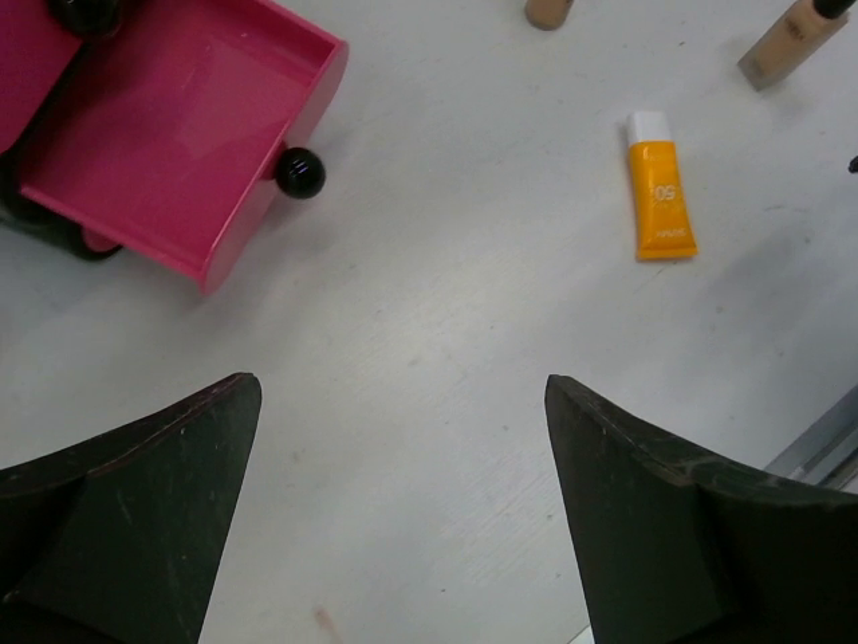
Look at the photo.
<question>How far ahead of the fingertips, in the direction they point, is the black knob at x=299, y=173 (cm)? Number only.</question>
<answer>17.9</answer>
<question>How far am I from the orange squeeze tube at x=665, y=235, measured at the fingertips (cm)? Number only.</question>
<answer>32.2</answer>
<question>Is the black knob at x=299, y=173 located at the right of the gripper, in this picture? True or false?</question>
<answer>false</answer>
